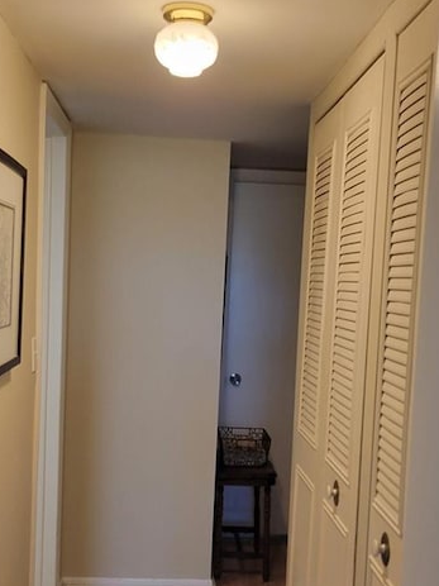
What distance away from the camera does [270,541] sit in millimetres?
3810

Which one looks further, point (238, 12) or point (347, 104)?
point (347, 104)

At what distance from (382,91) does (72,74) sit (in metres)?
1.03

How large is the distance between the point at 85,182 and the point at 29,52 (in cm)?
122

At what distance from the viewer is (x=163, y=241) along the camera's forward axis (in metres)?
3.39

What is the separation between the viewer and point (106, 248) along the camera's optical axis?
337 cm

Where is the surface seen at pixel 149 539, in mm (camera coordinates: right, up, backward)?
(-336, -1190, -3411)

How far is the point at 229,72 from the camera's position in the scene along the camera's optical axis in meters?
2.23

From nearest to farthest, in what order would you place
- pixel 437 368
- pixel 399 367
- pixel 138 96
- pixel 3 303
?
pixel 437 368 < pixel 399 367 < pixel 3 303 < pixel 138 96

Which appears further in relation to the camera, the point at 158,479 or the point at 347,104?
the point at 158,479

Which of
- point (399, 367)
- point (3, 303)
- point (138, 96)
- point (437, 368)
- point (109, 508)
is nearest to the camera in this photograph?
point (437, 368)

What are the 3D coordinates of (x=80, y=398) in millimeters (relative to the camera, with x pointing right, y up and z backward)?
(-657, -496, -3375)

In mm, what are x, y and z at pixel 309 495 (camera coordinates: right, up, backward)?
(300, -678, -2394)

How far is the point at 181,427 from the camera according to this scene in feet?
11.2

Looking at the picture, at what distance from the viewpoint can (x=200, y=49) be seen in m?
1.69

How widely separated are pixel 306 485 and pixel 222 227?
1.39 meters

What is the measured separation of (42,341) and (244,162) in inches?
60.8

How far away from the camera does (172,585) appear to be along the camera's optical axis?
11.3 feet

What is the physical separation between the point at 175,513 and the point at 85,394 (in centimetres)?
72

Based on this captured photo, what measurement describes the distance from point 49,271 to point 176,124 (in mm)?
818

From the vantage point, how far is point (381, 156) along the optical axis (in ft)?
5.89

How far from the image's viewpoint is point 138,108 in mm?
2784

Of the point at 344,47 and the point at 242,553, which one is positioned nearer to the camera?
the point at 344,47
